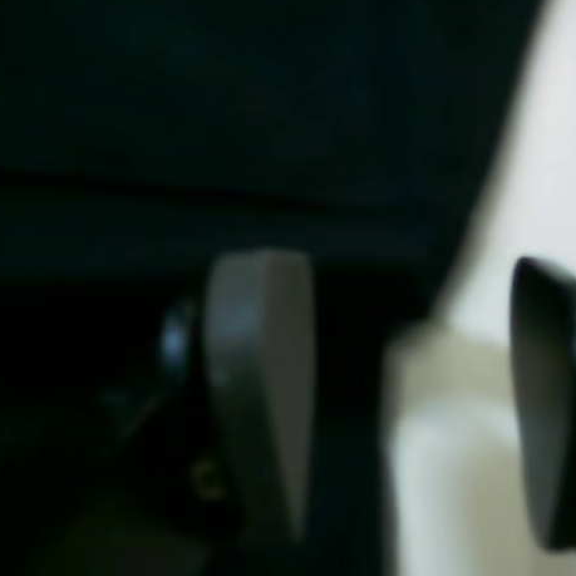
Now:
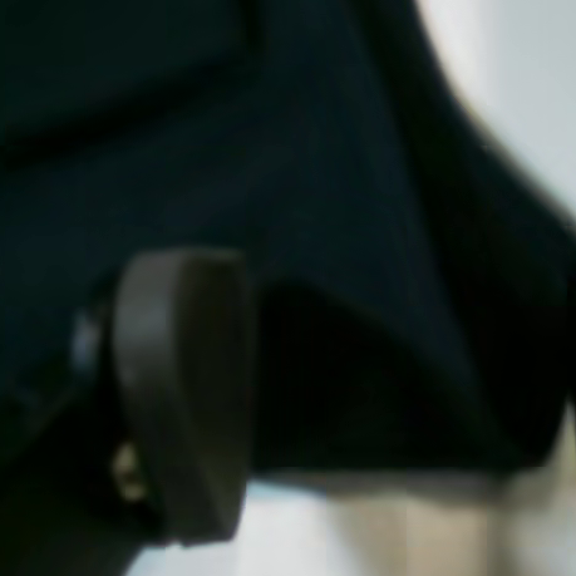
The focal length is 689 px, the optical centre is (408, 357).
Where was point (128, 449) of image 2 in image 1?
on the gripper
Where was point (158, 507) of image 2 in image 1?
on the gripper
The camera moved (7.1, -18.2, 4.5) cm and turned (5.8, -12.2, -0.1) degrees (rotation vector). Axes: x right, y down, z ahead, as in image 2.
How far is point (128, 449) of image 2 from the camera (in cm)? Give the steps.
Match in image 1: it moves with the camera, so can't triangulate
Depth by eye: about 8.5 cm
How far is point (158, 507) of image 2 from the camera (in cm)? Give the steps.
Match in image 1: it moves with the camera, so can't triangulate
Depth by eye: about 8.9 cm
